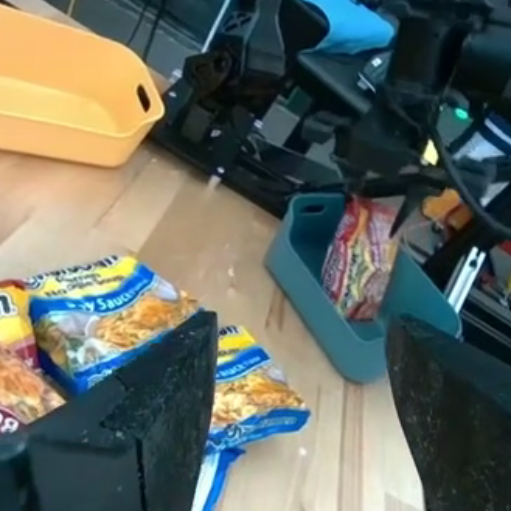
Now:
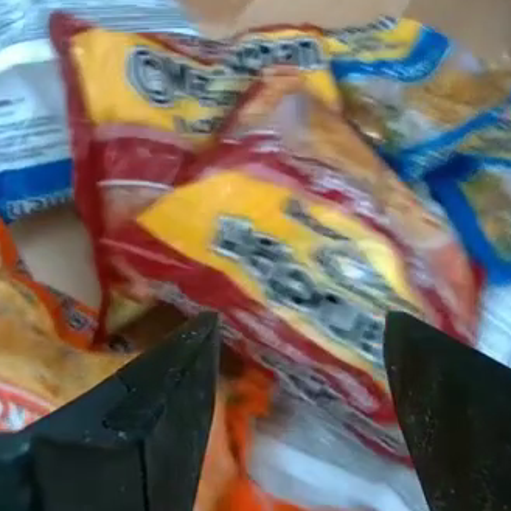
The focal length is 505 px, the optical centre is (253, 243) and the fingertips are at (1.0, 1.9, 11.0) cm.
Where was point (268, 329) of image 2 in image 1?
out of view
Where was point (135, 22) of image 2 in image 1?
out of view
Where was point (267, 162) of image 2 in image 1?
out of view
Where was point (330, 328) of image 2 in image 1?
out of view
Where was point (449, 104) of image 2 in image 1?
[134, 330]
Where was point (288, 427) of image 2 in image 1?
out of view
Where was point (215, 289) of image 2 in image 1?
out of view
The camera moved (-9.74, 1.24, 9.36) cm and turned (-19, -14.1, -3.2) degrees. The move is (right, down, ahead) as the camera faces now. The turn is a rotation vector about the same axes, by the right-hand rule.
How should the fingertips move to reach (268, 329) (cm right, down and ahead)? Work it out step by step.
Match in image 1: out of view, so can't triangulate
Estimated depth: about 16.3 cm
Right of the camera = (x - centre x) * depth / focal length = (268 - 253) * 16.3 / 505 = 0.5 cm
Down from the camera = (y - centre y) * depth / focal length = (329 - 243) * 16.3 / 505 = 2.8 cm
From the fingertips = (right, down, depth) - fingertips = (0.5, 2.8, 16.3) - (1.0, 1.9, 11.0) = (-0.5, 0.9, 5.3) cm
Between the fingers? no
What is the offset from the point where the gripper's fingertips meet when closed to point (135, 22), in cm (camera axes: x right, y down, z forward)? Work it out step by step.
Match in image 1: out of view, so can't triangulate
Estimated depth: about 21.7 cm
Right of the camera = (x - centre x) * depth / focal length = (135 - 253) * 21.7 / 505 = -5.1 cm
Down from the camera = (y - centre y) * depth / focal length = (22 - 243) * 21.7 / 505 = -9.5 cm
From the fingertips = (right, down, depth) - fingertips = (-5.1, -9.5, 21.7) - (1.0, 1.9, 11.0) = (-6.1, -11.4, 10.7) cm
Between the fingers? no
